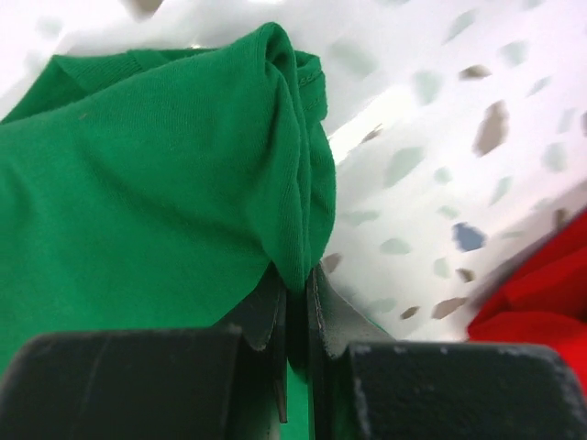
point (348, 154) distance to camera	152 mm
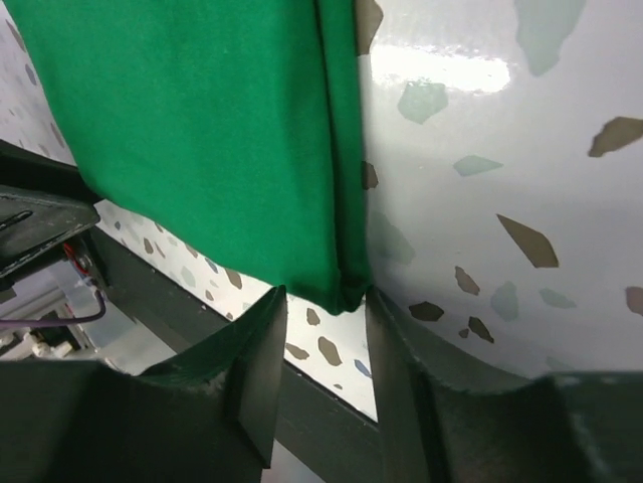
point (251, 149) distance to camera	136 mm
